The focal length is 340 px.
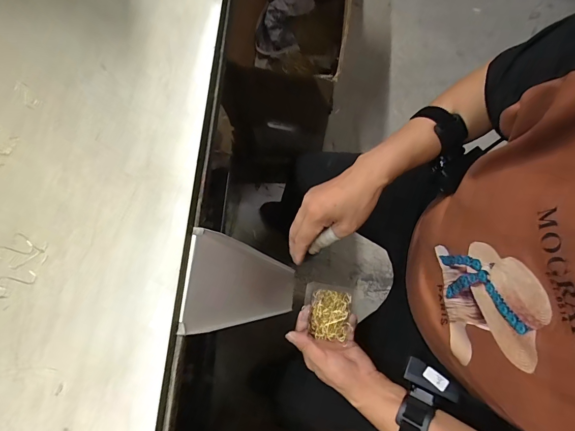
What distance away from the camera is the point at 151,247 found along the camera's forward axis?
15.55 inches

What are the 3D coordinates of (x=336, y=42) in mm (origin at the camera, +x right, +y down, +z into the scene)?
(198, -684, 1329)

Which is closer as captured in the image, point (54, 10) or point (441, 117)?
point (441, 117)

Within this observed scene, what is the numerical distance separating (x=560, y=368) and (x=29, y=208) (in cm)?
53.9

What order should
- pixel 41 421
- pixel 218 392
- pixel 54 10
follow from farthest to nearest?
pixel 218 392 → pixel 54 10 → pixel 41 421

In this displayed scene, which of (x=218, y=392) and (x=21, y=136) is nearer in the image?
(x=21, y=136)

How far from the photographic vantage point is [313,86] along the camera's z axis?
861mm

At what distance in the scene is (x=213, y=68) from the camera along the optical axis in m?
0.455

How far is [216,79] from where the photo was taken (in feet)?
1.510

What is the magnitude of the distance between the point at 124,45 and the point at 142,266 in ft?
0.979

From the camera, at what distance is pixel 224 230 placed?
118.4 centimetres

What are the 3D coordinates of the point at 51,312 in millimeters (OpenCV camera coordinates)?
(-251, 104, 377)

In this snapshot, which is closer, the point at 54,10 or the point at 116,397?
the point at 116,397

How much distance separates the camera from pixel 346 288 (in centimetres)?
108.7

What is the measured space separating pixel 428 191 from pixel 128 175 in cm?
40.6

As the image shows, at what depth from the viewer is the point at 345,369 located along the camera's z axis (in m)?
0.432

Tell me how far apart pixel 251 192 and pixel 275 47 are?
1.909ft

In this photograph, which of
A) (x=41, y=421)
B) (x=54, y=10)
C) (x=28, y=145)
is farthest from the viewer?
(x=54, y=10)

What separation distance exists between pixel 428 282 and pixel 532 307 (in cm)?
15.1

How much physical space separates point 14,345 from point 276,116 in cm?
83.1

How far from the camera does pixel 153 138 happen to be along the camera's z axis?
16.62 inches

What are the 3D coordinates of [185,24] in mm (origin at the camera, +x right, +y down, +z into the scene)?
(-139, -263, 475)

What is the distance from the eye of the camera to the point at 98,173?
0.416 meters
